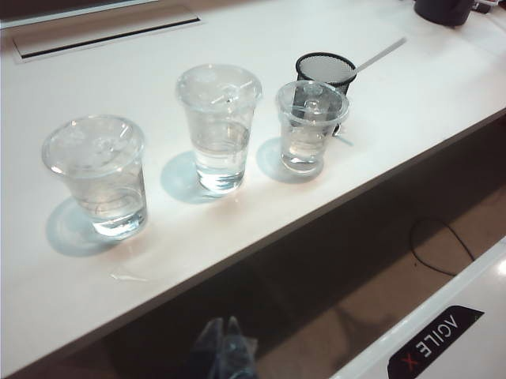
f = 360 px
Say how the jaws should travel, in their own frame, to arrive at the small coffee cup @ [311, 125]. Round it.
Right 0.07 meters, down 0.06 meters, forward 0.36 meters
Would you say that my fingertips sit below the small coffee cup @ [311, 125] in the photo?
Yes
